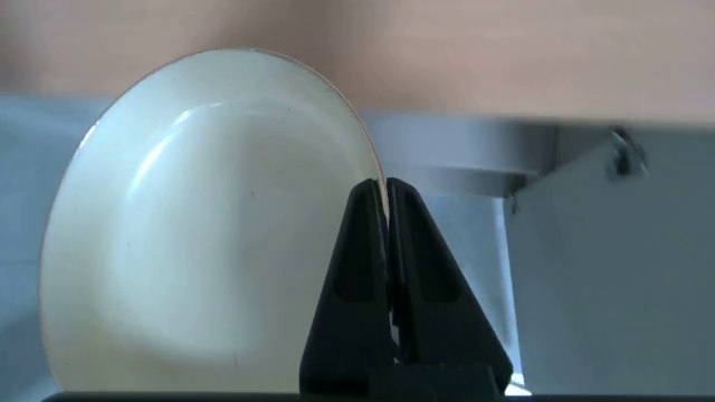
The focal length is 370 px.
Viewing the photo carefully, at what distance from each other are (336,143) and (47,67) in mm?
216

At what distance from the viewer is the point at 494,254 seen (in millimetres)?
887

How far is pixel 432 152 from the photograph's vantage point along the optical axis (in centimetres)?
51.3

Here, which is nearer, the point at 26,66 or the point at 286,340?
the point at 286,340

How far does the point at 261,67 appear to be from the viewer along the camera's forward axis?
0.16 m

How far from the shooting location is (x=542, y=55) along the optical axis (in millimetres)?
170

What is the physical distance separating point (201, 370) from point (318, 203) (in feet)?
0.32

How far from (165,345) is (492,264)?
836 millimetres

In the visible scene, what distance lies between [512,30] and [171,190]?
0.617ft

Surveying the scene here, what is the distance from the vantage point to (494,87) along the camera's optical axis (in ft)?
0.56

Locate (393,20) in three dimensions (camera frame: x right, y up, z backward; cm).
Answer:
(2.0, 9.4, -18.9)

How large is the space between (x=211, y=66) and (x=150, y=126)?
48 mm

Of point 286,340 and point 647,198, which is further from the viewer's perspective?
point 647,198

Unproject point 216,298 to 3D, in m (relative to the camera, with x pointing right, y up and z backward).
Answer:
(-0.069, -0.049, -0.181)

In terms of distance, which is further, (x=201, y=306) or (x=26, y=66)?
(x=26, y=66)

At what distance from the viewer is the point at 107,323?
0.558ft

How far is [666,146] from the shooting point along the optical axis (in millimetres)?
243

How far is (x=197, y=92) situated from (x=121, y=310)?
0.11 m

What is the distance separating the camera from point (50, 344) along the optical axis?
0.15m

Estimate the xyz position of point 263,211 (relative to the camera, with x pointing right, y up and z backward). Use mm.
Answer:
(-46, -6, -181)

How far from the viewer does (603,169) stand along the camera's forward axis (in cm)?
33.2
